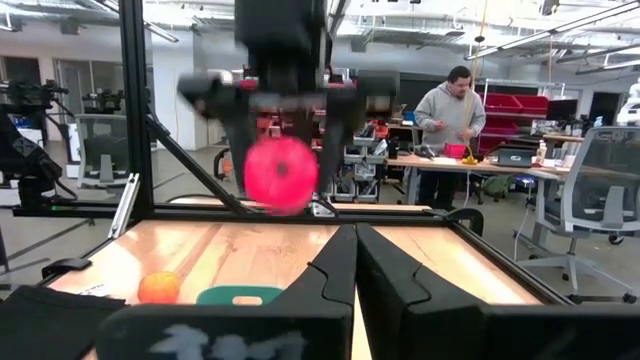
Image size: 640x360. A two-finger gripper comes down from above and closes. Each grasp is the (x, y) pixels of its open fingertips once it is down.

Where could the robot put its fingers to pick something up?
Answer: [[124, 306], [191, 285]]

